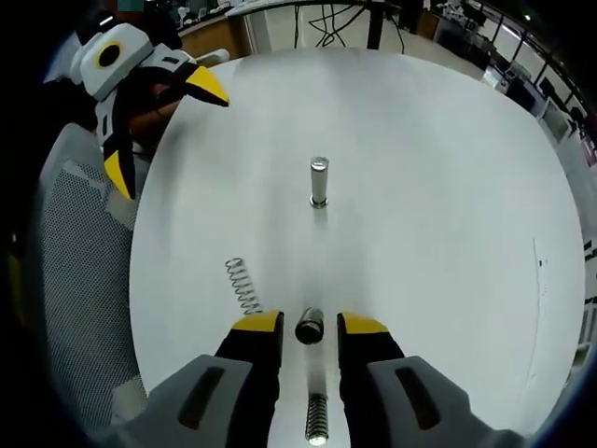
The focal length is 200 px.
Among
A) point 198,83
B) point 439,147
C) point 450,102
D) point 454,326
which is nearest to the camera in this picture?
point 198,83

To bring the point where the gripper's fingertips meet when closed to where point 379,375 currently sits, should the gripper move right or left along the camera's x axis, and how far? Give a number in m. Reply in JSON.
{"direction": "right", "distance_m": 0.021}

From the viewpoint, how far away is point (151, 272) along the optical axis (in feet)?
0.545

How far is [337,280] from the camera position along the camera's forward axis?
6.15 inches

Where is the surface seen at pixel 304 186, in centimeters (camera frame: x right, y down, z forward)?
(-0.1, -3.9, 18.4)

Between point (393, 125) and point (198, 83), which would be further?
point (393, 125)

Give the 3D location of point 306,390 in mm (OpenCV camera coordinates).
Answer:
(0, 139, 127)

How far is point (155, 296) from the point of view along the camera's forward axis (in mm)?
158

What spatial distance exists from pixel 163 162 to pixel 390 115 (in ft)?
1.026

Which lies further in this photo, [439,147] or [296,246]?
[439,147]

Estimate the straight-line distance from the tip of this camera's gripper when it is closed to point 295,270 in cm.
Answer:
4.6

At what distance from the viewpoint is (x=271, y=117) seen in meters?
0.217

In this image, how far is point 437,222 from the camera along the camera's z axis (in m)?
0.165

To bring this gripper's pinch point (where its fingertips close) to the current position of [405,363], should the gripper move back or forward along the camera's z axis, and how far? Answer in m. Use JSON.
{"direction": "back", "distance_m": 0.071}

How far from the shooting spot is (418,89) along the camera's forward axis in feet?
0.767

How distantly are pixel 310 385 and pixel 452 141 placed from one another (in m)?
0.327

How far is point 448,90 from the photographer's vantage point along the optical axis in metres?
0.239

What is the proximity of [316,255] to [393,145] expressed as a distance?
5.91 inches

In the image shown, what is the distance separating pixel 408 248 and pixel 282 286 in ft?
0.377

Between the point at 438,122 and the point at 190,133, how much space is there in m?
0.356

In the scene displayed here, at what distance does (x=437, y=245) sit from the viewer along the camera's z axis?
0.158m

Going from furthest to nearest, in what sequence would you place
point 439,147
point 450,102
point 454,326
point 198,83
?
point 450,102 > point 439,147 > point 454,326 > point 198,83

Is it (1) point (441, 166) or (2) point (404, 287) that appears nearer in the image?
(2) point (404, 287)

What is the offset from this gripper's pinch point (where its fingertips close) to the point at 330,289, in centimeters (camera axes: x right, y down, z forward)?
(1.6, -1.1, 2.9)

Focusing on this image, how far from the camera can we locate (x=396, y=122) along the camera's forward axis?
8.11 inches

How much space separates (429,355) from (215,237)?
0.232 meters

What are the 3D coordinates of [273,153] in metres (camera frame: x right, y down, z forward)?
(-0.034, -0.079, 0.198)
